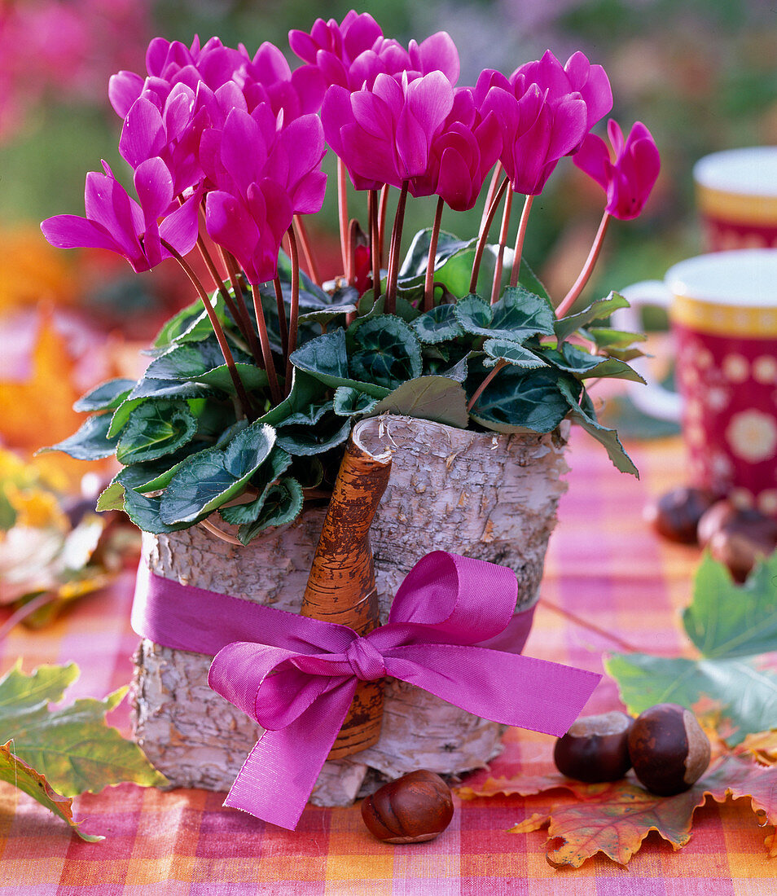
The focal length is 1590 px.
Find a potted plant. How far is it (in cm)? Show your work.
Position in the image: (348, 334)
Opposite edges: (220, 786), (402, 50)
Size in the image = √((402 − 220)² + (786 − 50)²) = 758 px
Physical size ≈ 25.0 cm
Distance = focal length × physical size ÷ size in the image = 1590 × 25.0 ÷ 758 = 52.4 cm
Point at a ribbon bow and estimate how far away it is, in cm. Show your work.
Position in the image: (337, 659)
Opposite edges: (140, 634), (595, 673)
Size in the image = √((595 − 140)² + (673 − 634)²) = 457 px
Physical size ≈ 15.1 cm
Distance = focal length × physical size ÷ size in the image = 1590 × 15.1 ÷ 457 = 52.5 cm
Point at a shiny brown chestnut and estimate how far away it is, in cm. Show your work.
Position in the image: (409, 808)
Opposite edges: (364, 823), (449, 796)
Size in the image = √((449 − 364)² + (823 − 796)²) = 89 px
Physical size ≈ 3.0 cm
Distance = focal length × physical size ÷ size in the image = 1590 × 3.0 ÷ 89 = 53.6 cm
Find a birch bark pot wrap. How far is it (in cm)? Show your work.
Position in the image: (276, 573)
Opposite edges: (151, 760), (563, 437)
Size in the image = √((563 − 151)² + (760 − 437)²) = 524 px
Physical size ≈ 17.8 cm
Distance = focal length × physical size ÷ size in the image = 1590 × 17.8 ÷ 524 = 54.0 cm
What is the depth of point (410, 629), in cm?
53.1
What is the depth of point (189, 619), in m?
0.54
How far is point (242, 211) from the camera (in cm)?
47.0
